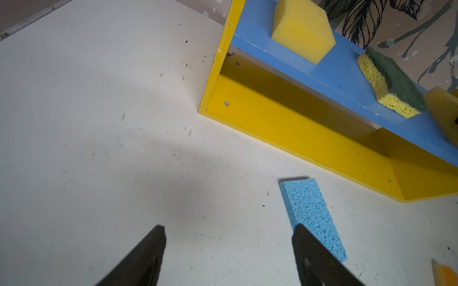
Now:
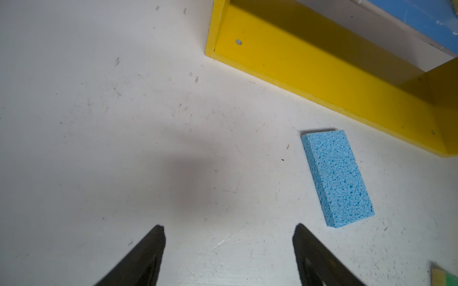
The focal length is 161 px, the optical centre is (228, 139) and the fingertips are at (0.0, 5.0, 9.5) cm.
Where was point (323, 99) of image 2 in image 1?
[296, 151]
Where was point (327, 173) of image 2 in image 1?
[302, 218]
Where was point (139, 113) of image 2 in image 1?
[137, 162]
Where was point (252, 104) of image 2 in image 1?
[236, 154]
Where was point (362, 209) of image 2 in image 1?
[336, 254]
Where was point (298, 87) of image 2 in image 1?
[275, 141]
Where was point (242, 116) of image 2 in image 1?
[228, 165]
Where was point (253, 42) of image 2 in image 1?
[238, 104]
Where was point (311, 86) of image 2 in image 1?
[286, 140]
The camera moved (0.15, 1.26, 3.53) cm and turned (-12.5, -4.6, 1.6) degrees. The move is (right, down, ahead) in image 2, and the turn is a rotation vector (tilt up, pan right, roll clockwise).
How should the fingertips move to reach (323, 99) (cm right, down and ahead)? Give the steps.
Match in image 1: (296, 151)
Lens distortion: small, but non-square pixels can throw off triangulation
Estimated depth ≈ 26.7 cm
Right of the camera ≈ 15.8 cm
Down from the camera ≈ -6.3 cm
From the fingertips = (right, down, depth) − fingertips = (15.8, -6.3, 26.7) − (0.0, 5.0, 9.5) = (15.8, -11.3, 17.2) cm
Between the fingers? no
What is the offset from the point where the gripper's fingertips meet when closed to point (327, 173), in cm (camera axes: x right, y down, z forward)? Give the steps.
Match in image 1: (302, 218)
Lens distortion: small, but non-square pixels can throw off triangulation
Estimated depth ≈ 22.5 cm
Right of the camera ≈ 13.8 cm
Down from the camera ≈ 4.4 cm
From the fingertips = (right, down, depth) − fingertips = (13.8, 4.4, 22.5) − (0.0, 5.0, 9.5) = (13.8, -0.6, 13.0) cm
Between the fingers? no
